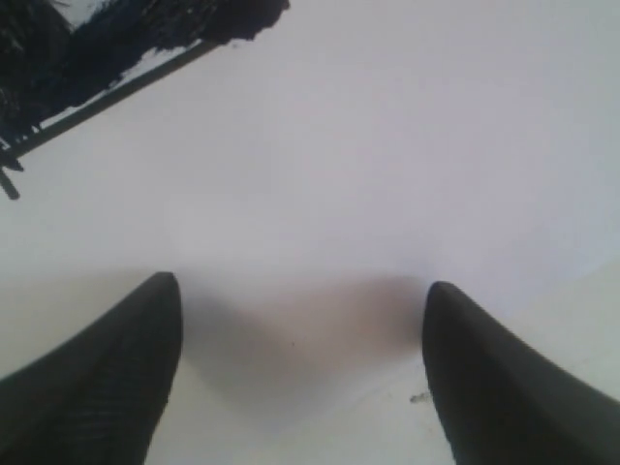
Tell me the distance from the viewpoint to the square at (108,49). The depth is 4.7 inches.
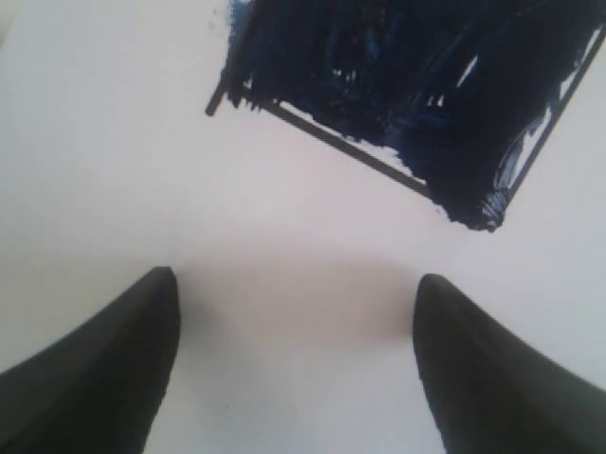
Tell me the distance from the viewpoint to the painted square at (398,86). The depth is 4.8 inches.
